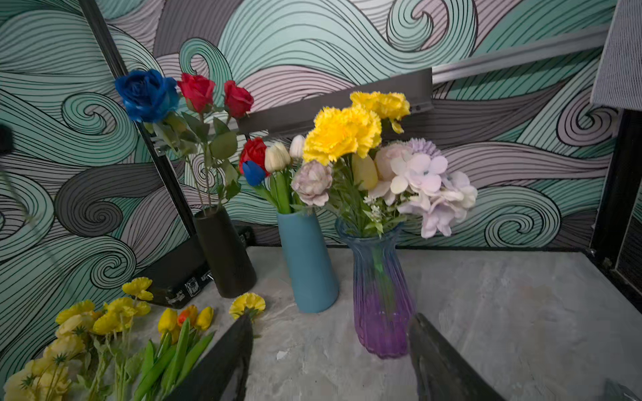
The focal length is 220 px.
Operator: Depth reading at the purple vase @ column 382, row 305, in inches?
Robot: That's 13.3 in.
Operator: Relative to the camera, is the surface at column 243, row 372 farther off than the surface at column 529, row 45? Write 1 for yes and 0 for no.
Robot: 0
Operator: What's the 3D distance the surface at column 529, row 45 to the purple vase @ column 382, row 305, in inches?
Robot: About 19.2 in apart.
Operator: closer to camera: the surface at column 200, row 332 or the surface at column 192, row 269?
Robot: Should be the surface at column 200, row 332.
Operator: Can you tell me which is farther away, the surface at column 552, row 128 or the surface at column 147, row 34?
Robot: I think the surface at column 147, row 34.
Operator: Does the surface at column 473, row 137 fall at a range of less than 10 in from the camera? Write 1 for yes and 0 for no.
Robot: 0
